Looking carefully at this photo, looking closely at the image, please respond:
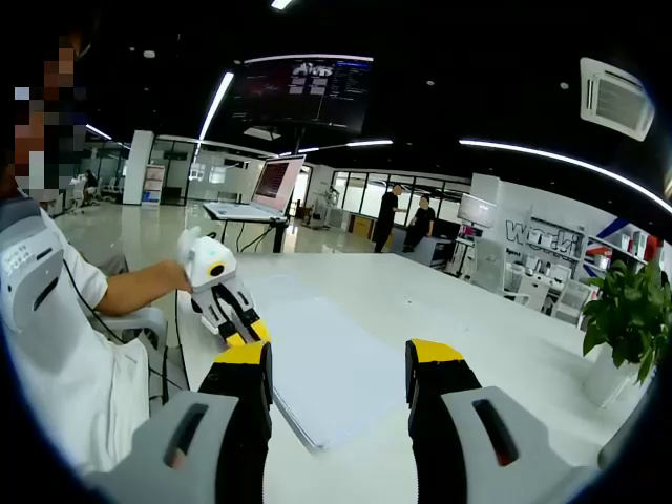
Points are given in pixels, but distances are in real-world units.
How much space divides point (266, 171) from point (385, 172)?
4622 millimetres

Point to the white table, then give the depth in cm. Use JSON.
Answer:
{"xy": [494, 315], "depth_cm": 62.9}

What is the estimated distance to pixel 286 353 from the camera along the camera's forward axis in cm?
31.9

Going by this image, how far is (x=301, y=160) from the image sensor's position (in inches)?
30.31

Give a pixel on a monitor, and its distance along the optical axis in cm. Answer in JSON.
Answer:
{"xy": [275, 181], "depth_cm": 87.2}

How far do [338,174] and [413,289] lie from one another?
4.704 meters

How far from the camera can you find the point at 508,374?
11.91 inches

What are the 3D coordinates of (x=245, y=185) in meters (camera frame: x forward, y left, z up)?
(4.751, 2.163, 1.505)

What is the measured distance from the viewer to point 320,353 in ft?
1.118

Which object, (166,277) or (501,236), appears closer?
(166,277)

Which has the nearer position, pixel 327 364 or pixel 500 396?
pixel 500 396

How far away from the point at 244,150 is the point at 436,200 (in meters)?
4.915

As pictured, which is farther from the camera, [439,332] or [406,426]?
[439,332]

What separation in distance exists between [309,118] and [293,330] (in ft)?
2.377

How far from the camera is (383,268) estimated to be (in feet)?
3.340

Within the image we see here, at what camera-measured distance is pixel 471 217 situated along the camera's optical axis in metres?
2.675

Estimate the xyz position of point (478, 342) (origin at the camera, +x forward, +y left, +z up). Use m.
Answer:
(0.436, -0.353, -0.234)

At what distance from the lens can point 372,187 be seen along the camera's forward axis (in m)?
5.114

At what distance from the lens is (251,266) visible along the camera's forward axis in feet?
2.247
